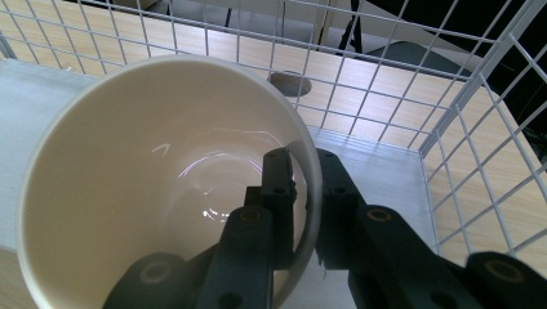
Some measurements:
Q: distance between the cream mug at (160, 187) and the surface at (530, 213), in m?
I get 0.28 m.
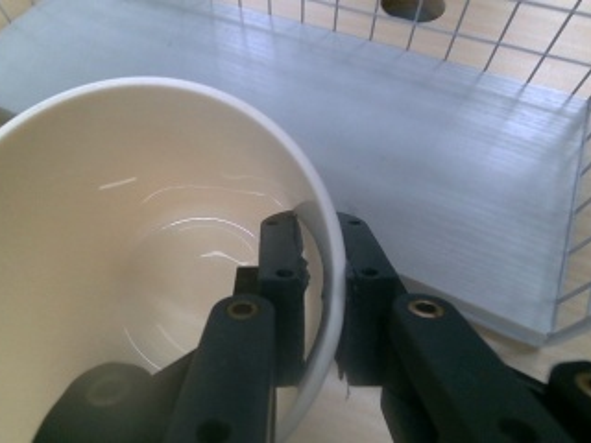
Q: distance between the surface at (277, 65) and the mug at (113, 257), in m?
I get 0.17 m.
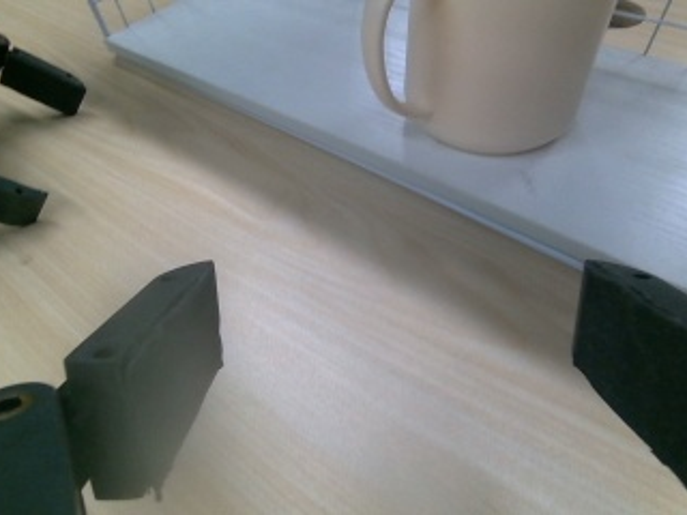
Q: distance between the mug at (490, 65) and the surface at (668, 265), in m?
I get 0.10 m.
